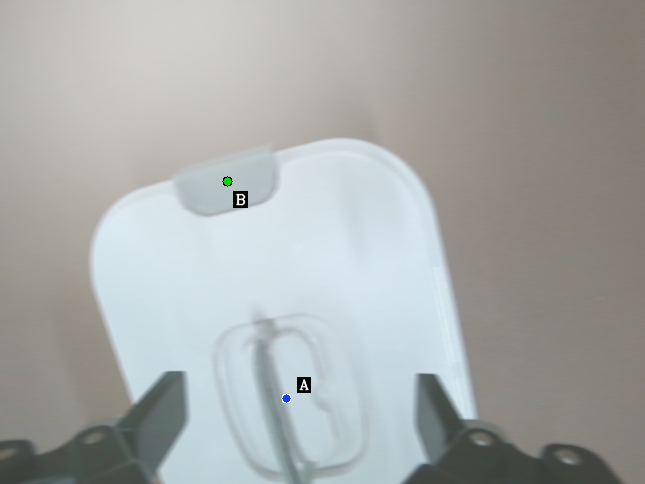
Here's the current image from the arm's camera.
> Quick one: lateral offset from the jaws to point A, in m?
left 0.017 m
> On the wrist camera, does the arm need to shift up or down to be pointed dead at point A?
down
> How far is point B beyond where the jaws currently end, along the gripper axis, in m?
0.078 m
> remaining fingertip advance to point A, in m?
0.106 m
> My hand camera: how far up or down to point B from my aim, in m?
up 0.095 m
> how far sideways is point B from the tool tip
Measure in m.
left 0.048 m
